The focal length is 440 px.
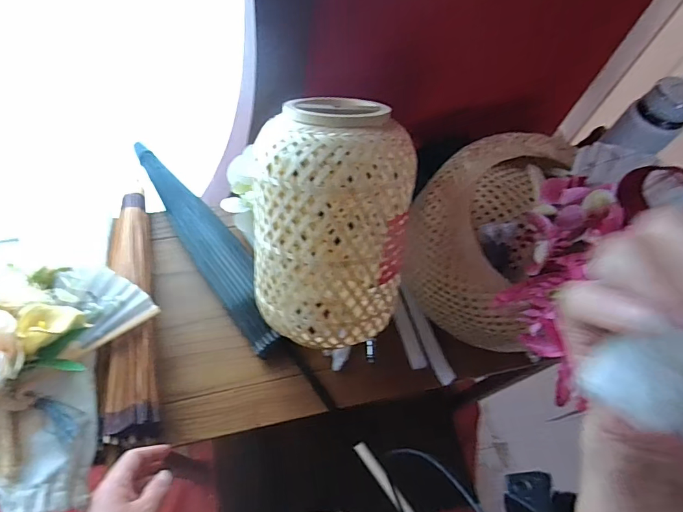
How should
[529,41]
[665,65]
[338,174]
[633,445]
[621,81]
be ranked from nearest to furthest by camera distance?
[633,445]
[338,174]
[529,41]
[665,65]
[621,81]

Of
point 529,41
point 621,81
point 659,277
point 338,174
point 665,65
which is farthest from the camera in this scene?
point 621,81

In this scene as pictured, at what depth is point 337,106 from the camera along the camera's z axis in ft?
1.660

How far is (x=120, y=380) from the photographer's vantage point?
0.542 m

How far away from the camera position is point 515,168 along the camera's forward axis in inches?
24.84

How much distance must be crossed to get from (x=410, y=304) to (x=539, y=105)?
0.860 meters

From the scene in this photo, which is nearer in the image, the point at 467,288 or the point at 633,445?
the point at 633,445

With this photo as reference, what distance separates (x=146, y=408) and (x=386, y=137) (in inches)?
16.75

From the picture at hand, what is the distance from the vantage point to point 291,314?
0.531 m

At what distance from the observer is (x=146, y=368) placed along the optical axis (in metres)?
0.554

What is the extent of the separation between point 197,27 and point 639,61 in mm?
1541

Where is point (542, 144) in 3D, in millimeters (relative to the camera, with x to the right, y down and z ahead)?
(276, -155, 643)

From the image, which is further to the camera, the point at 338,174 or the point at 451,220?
the point at 451,220

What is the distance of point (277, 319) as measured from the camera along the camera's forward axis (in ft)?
1.805

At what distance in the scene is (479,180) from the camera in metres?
0.607

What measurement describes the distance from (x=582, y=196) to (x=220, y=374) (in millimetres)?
522

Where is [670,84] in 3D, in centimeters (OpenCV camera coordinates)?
(46.4, -24.4, 67.8)

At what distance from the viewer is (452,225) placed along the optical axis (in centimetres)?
57.9

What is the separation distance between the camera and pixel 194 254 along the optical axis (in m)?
0.697

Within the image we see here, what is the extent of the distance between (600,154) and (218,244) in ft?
1.768

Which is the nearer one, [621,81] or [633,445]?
[633,445]

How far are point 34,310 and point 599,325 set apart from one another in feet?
1.864

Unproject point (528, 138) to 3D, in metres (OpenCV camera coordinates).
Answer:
(0.259, -0.165, 0.646)
